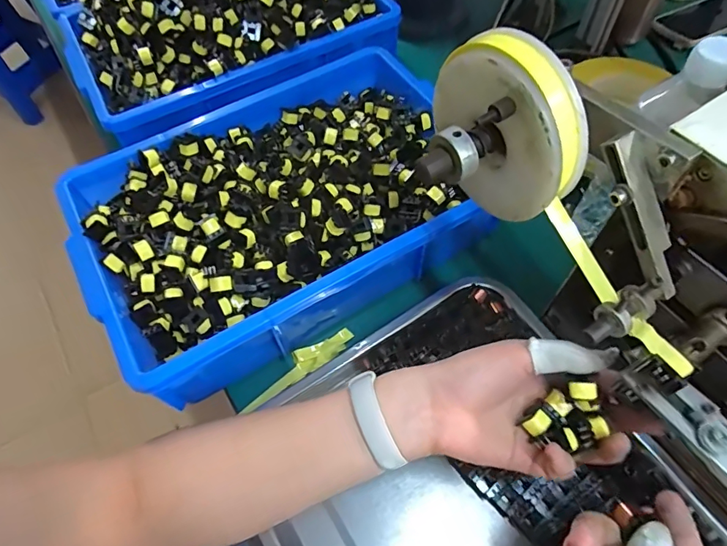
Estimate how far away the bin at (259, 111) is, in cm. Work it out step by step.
Edge pixels: (67, 255), (431, 91)
True size ≈ 39.4 cm
Size in pixels = √((431 − 67)² + (255 − 91)²) = 399 px
Focal length ≈ 460 px
Depth = focal length × true size / size in pixels = 460 × 39.4 / 399 = 45.4 cm
